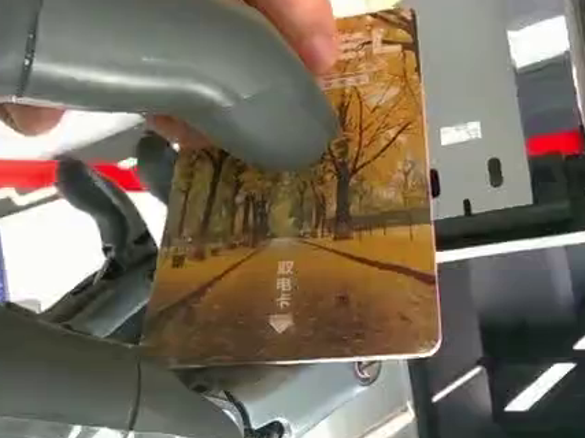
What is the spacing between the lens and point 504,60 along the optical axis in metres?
0.949

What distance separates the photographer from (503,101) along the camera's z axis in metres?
0.941

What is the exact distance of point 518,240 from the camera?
2.906ft

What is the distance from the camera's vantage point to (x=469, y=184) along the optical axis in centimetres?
94.8

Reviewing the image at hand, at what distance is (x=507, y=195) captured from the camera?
918 mm

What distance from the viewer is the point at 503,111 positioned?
3.085 ft

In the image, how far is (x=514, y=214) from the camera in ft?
2.971

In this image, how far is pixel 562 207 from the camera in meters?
0.875
